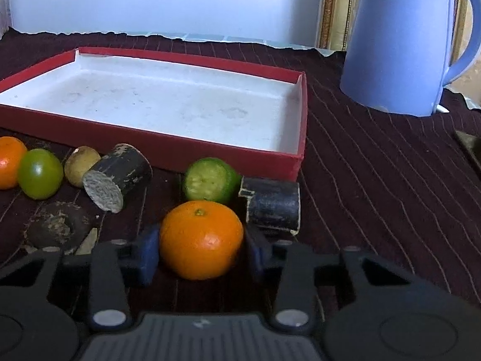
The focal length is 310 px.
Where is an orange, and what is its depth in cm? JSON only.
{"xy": [201, 233], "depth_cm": 12.1}
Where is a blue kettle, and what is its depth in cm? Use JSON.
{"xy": [398, 67], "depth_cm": 32.1}
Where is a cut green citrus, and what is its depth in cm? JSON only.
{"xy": [210, 179], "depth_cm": 17.8}
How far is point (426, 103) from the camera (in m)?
0.333
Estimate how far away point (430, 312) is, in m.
0.048
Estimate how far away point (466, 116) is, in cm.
35.8
